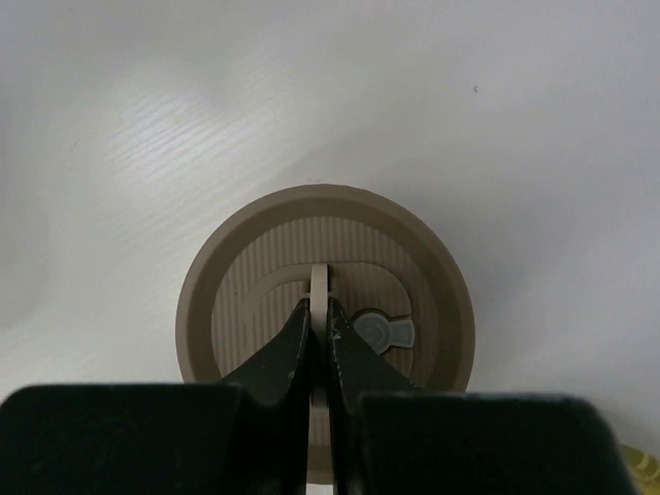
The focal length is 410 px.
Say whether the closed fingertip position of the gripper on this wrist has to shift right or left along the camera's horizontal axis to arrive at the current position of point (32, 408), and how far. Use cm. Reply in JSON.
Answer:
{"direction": "left", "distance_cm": 2.1}

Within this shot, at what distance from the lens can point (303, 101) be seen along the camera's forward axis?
212 mm

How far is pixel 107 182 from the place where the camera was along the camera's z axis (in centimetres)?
22.4

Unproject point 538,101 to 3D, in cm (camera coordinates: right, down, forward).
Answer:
(10.5, -7.5, 20.1)

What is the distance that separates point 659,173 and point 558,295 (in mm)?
77

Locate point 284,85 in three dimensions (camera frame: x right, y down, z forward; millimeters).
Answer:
(-24, -88, 213)

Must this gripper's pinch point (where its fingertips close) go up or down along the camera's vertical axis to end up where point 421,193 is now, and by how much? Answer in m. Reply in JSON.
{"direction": "up", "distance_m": 0.050}

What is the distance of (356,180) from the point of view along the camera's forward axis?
8.28 inches

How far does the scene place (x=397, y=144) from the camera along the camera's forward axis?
208 millimetres

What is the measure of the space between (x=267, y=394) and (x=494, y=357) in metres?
0.168

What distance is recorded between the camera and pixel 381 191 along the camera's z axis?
209mm

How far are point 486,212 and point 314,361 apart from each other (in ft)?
0.484

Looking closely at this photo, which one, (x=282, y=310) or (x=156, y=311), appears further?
(x=156, y=311)

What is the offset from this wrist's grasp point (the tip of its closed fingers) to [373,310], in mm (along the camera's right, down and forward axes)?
(20, 2, 3)

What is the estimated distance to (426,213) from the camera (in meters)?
0.207

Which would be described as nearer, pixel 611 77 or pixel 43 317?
pixel 611 77

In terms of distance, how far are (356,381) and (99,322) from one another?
7.91 inches

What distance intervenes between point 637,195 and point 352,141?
144 millimetres

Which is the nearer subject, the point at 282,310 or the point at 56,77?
the point at 282,310

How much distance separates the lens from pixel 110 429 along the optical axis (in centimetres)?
3.2

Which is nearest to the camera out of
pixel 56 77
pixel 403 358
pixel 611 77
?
pixel 403 358

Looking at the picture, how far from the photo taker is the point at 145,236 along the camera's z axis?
0.222 metres

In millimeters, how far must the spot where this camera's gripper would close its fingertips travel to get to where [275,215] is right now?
38

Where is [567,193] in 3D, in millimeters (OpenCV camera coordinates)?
(119, -29, 200)

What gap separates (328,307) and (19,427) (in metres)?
0.105

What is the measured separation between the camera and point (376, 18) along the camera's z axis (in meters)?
0.208

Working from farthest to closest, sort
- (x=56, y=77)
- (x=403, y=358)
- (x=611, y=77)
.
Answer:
(x=56, y=77)
(x=611, y=77)
(x=403, y=358)
